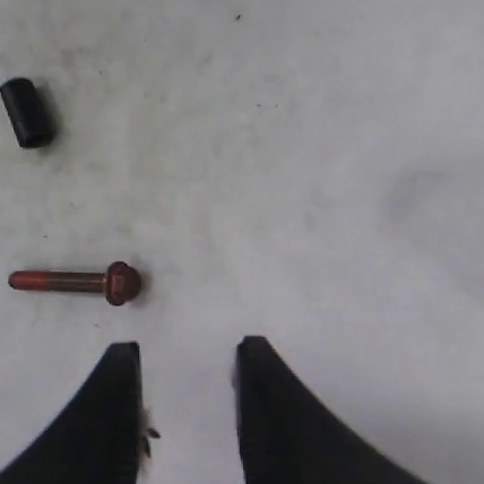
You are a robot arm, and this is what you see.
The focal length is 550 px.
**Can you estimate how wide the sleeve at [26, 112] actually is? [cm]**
Best guess: 2.0 cm.

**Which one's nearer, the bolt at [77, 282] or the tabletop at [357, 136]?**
The tabletop is closer to the camera.

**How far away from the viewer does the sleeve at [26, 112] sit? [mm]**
About 266 mm.

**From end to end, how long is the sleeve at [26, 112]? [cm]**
Somewhere around 3.4 cm.

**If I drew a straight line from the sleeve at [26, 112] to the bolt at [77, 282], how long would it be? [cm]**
Close to 8.5 cm.

